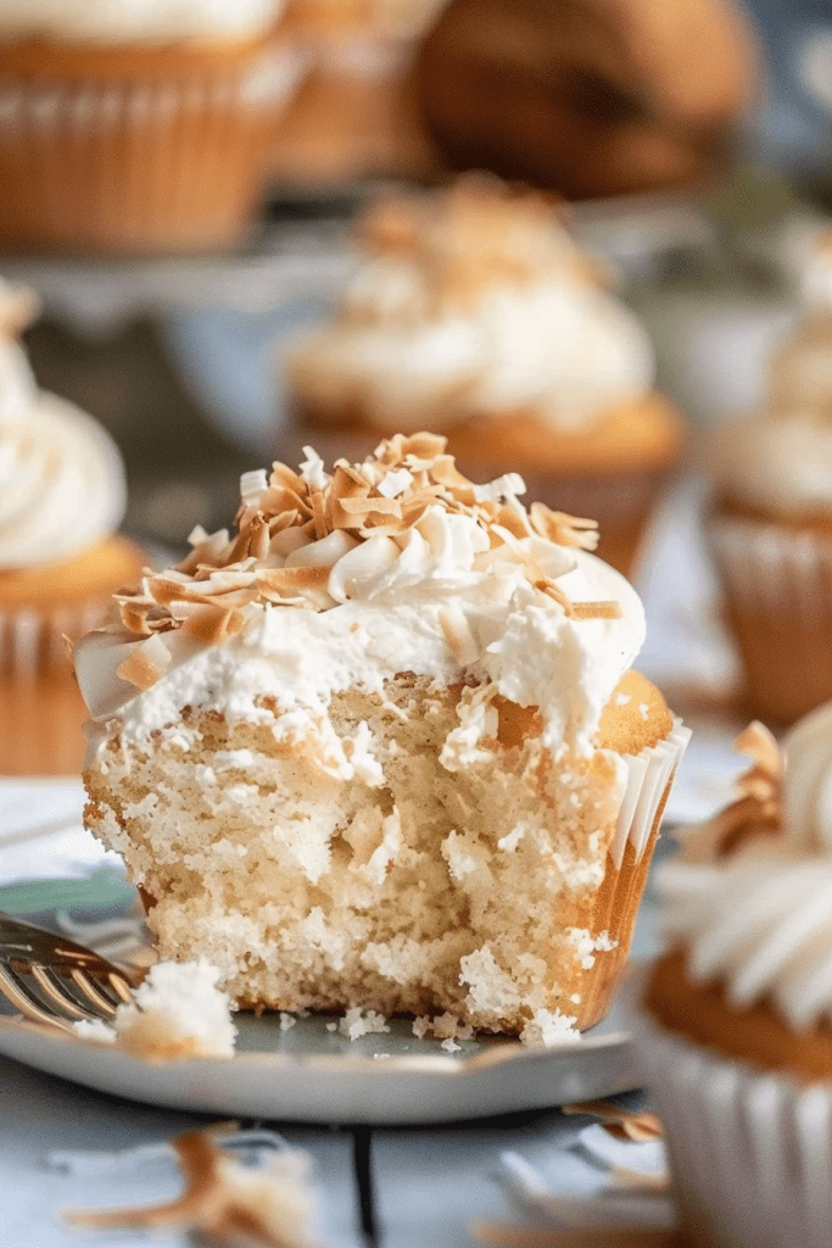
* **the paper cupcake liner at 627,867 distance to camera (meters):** 0.334
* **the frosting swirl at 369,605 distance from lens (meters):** 0.331
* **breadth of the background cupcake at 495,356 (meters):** 0.071
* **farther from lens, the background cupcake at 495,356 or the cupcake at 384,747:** background cupcake
